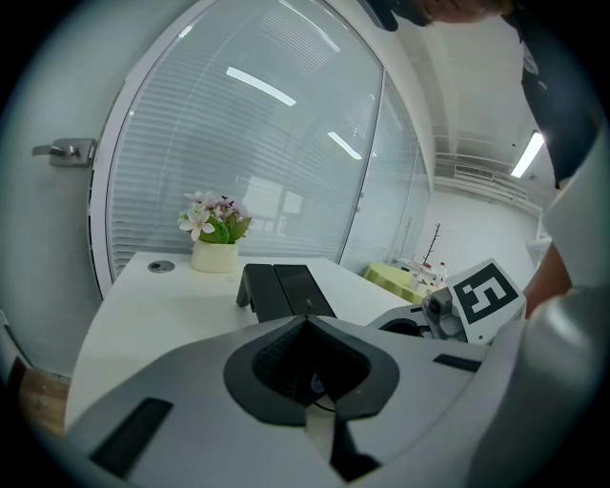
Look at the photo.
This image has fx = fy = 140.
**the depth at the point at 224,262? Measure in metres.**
0.332 metres

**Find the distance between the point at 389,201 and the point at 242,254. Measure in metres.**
1.221 metres

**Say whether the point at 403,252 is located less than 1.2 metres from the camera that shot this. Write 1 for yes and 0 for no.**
0

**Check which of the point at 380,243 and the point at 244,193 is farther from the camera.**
the point at 380,243

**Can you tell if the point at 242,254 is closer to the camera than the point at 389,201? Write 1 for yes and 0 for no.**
1

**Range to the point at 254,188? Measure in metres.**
0.457 metres

